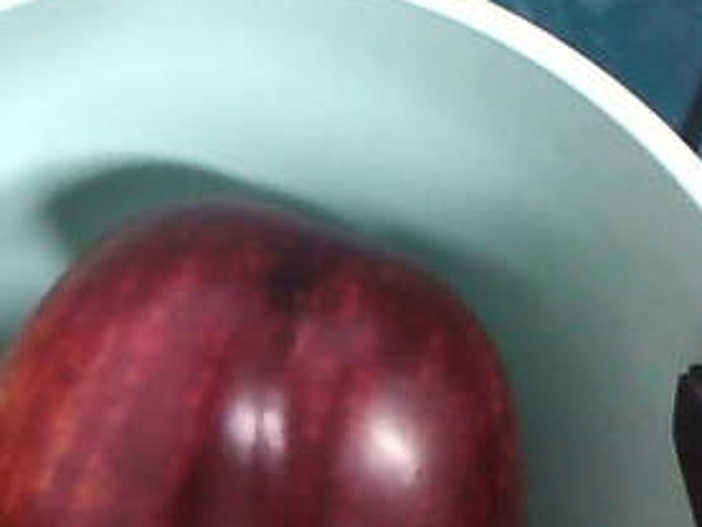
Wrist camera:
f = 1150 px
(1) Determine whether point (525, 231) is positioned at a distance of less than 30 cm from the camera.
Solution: yep
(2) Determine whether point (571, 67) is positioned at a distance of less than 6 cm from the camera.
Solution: nope
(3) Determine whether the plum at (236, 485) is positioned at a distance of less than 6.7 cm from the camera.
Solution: nope
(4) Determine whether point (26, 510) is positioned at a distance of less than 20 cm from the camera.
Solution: yep
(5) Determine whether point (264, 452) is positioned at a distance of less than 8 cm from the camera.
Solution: nope
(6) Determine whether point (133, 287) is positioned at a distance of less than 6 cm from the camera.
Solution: nope
